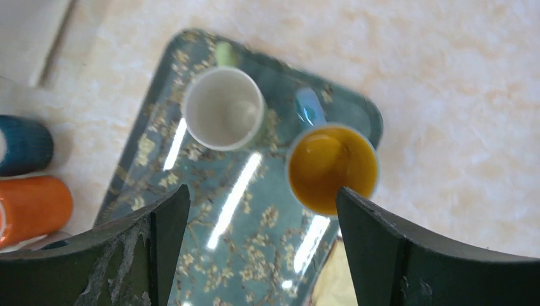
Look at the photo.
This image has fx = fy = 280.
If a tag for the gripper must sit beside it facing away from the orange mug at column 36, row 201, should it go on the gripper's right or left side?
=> right
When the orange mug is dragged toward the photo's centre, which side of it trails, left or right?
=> left
